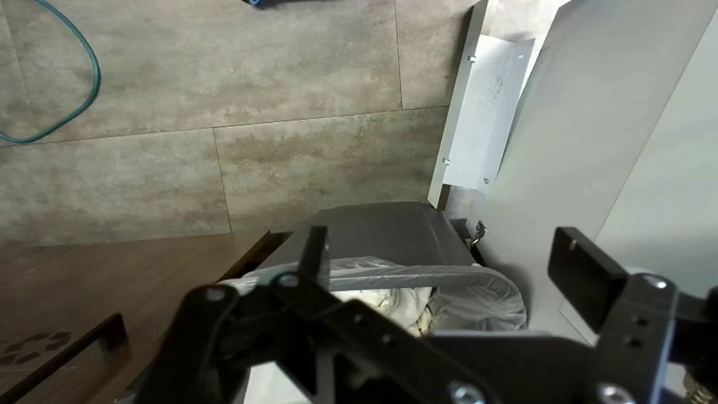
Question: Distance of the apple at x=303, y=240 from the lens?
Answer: The camera can't see the apple from here.

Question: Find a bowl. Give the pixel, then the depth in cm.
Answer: The camera can't see the bowl from here.

